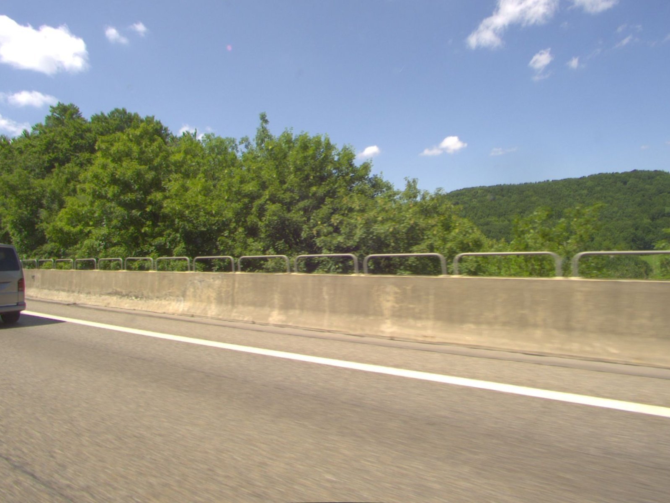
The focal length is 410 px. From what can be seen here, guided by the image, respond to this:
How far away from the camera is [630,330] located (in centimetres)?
591

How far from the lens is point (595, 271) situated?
17.1 meters

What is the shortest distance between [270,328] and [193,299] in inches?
135

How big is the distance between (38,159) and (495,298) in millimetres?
53976

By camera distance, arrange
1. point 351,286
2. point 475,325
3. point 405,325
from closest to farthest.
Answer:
point 475,325, point 405,325, point 351,286

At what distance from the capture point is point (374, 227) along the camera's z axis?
1365 centimetres

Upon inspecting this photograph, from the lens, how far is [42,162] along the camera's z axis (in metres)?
46.7

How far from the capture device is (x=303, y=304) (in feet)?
30.0

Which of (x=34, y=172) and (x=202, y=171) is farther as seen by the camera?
(x=34, y=172)

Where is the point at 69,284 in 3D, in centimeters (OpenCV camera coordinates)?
(-1035, 125, 1603)

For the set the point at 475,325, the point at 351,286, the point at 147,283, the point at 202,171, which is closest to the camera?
the point at 475,325

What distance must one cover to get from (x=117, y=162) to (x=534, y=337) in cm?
2393

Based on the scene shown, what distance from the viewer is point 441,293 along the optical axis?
7427 millimetres

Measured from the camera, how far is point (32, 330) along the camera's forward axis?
8810 mm

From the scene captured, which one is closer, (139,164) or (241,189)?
(241,189)

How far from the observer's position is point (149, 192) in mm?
22076

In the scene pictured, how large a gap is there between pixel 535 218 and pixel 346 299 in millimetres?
15495

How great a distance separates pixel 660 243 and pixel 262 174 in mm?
21260

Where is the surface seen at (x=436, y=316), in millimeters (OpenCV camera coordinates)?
(1849, 1129, 7445)

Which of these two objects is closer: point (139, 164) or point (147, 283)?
point (147, 283)

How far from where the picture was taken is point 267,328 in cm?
905

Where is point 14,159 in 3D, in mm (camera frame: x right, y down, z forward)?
(-35233, -9765, 45537)

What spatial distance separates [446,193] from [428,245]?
11531 mm
